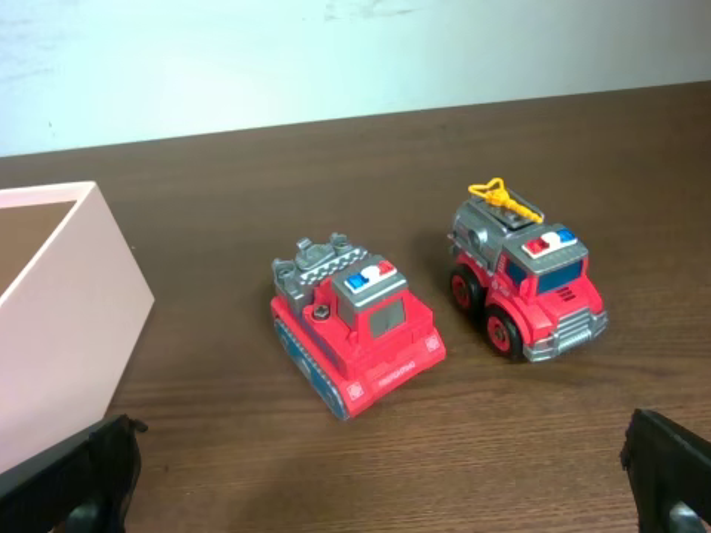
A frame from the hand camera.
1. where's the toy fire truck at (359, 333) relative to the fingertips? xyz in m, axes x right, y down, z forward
[-0.005, -0.001, 0.142]
